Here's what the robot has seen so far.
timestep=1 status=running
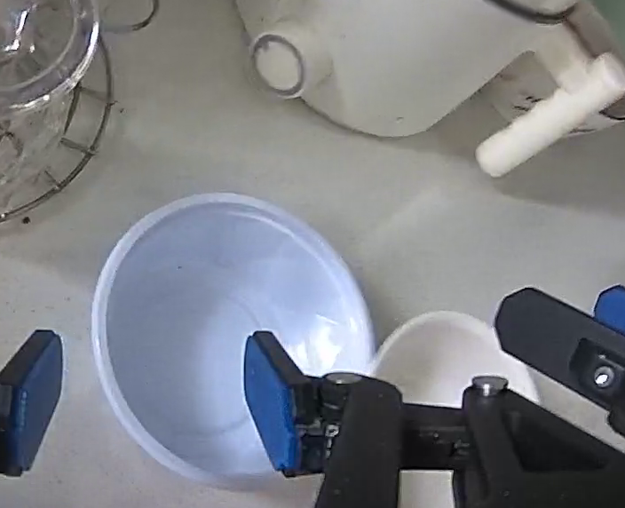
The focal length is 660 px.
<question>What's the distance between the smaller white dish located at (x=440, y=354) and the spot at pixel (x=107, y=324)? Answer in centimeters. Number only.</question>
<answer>17.1</answer>
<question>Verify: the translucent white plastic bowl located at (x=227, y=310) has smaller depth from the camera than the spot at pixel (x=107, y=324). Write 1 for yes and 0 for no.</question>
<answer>0</answer>
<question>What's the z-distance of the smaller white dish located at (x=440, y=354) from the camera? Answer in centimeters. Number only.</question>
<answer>32.7</answer>
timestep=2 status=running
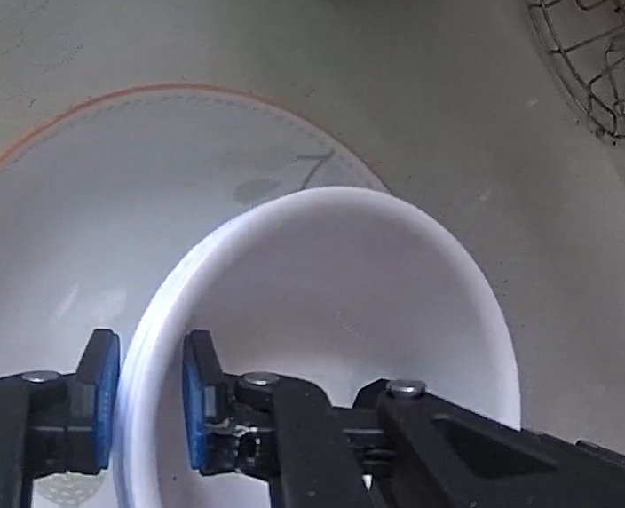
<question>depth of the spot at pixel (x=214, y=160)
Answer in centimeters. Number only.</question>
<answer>22.3</answer>
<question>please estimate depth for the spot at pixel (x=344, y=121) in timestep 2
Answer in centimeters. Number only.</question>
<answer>30.5</answer>
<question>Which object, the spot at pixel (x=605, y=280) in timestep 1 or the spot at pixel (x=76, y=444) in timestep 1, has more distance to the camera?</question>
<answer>spot at pixel (x=605, y=280) in timestep 1</answer>
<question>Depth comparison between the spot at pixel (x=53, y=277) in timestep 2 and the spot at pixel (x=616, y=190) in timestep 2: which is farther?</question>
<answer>spot at pixel (x=616, y=190) in timestep 2</answer>
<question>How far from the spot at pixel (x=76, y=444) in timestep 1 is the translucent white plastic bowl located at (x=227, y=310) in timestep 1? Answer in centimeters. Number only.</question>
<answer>9.5</answer>
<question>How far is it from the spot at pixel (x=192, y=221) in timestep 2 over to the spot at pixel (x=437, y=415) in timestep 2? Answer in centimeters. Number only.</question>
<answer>15.0</answer>
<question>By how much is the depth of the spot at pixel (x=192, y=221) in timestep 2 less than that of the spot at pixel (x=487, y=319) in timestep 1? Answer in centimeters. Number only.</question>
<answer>16.6</answer>
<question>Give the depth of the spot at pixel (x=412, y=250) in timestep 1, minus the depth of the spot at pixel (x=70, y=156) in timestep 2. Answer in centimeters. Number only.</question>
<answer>19.6</answer>
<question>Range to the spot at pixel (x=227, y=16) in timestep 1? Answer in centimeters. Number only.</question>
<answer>37.6</answer>
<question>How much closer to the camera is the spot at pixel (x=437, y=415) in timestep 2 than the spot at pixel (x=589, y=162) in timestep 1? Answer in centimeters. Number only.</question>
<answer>43.5</answer>
